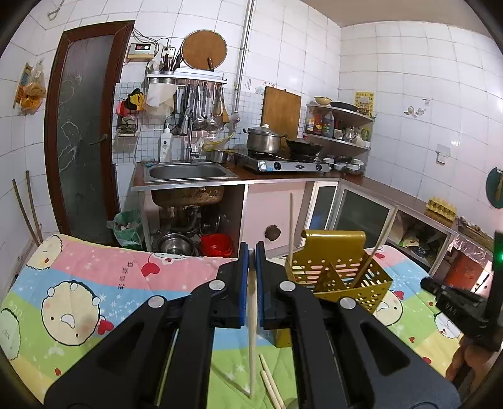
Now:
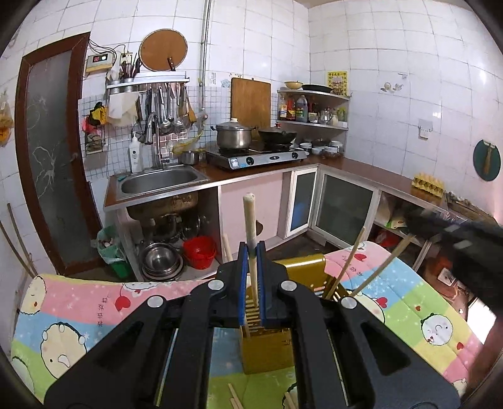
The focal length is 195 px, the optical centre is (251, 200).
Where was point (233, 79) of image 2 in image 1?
[266, 87]
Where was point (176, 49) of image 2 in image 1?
[216, 51]
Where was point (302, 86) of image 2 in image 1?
[331, 103]
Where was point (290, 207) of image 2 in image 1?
[309, 217]
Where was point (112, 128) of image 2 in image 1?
[146, 116]
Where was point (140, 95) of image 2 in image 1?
[178, 89]
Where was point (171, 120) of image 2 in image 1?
[205, 117]
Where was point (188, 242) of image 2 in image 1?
[205, 238]
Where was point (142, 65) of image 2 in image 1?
[183, 61]
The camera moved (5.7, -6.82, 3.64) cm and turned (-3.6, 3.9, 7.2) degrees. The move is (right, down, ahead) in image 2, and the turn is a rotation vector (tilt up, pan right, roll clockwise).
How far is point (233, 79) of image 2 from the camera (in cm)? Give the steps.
Match in image 1: (266, 87)
Lens distortion: too large to triangulate
Estimated depth ≈ 139.8 cm
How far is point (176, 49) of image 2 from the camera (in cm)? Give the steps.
Match in image 1: (216, 51)
Lens distortion: too large to triangulate
Estimated depth ≈ 102.6 cm
